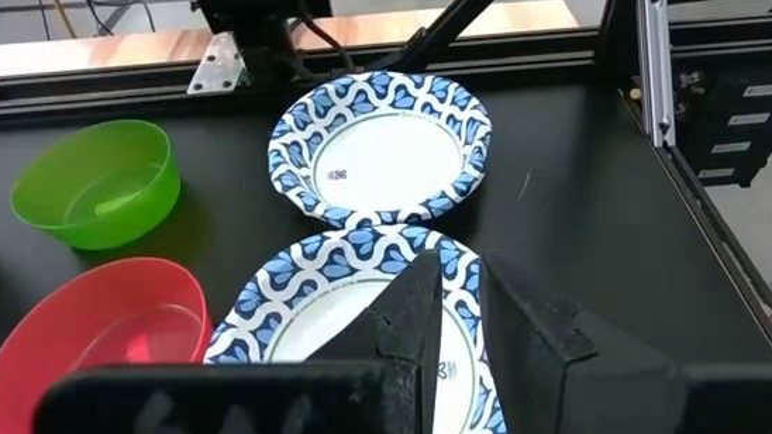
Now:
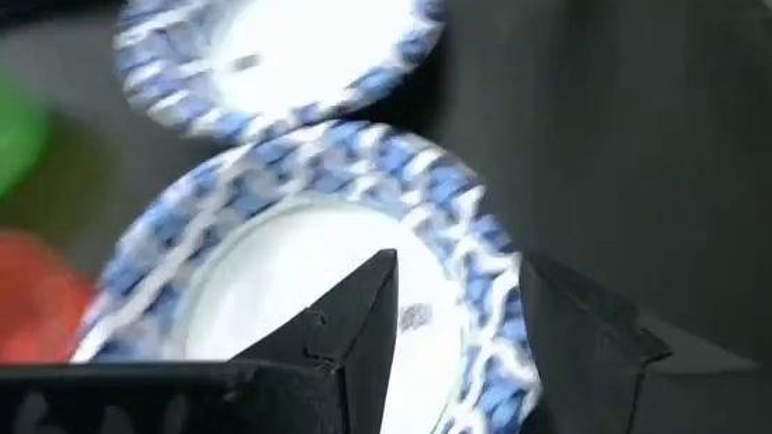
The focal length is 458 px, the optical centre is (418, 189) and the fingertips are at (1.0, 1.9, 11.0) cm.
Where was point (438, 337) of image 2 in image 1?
[460, 385]
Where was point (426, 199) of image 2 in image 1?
[461, 286]
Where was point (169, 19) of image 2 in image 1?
[293, 137]
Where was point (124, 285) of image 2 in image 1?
[245, 309]
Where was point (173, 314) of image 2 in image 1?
[267, 340]
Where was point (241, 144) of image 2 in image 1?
[341, 228]
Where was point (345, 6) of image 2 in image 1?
[413, 150]
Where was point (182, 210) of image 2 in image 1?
[291, 265]
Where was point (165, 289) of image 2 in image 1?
[267, 319]
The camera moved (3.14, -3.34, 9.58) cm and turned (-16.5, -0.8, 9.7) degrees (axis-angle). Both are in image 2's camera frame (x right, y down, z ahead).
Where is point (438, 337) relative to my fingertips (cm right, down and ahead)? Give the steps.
Same point in image 1: (460, 385)
Lens distortion: small
Corrected for the turn = (460, 385) rotated by (16.5, 0.8, -9.7) degrees = (483, 234)
Disparity in y = 234 - 337 = -103 px
Pixels from centre = 234 - 189 = 45 px
Depth = (focal length · move down - pixels from centre · move ahead) / disparity = (458 · (-3.34) - 45 · 9.58) / (-103) = (-1529.72 - 431.1) / (-103) = -1960.82 / (-103) = 19.0 cm
Right of the camera = (x - centre x) · depth / focal length = (438 - 418) · 19.0 / 458 = 0.8 cm
Down from the camera = (y - centre y) · depth / focal length = (337 - 189) · 19.0 / 458 = 6.1 cm
From the fingertips = (right, down, depth) - fingertips = (0.8, 6.1, 19.0) - (1.0, 1.9, 11.0) = (-0.2, 4.2, 8.0) cm
Between the fingers? no
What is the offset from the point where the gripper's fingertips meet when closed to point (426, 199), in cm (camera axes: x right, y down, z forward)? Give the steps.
Same point in image 1: (461, 286)
Lens distortion: small
Corrected for the turn = (461, 286) rotated by (16.5, 0.8, -9.7) degrees = (471, 144)
Disparity in y = 144 - 199 = -55 px
Pixels from centre = 144 - 189 = -45 px
Depth = (focal length · move down - pixels from centre · move ahead) / disparity = (458 · (-3.34) - (-45) · 9.58) / (-55) = (-1529.72 - (-431.1)) / (-55) = -1098.62 / (-55) = 20.0 cm
Right of the camera = (x - centre x) · depth / focal length = (426 - 418) · 20.0 / 458 = 0.3 cm
Down from the camera = (y - centre y) · depth / focal length = (199 - 189) · 20.0 / 458 = 0.4 cm
From the fingertips = (right, down, depth) - fingertips = (0.3, 0.4, 20.0) - (1.0, 1.9, 11.0) = (-0.7, -1.5, 9.0) cm
Between the fingers? no
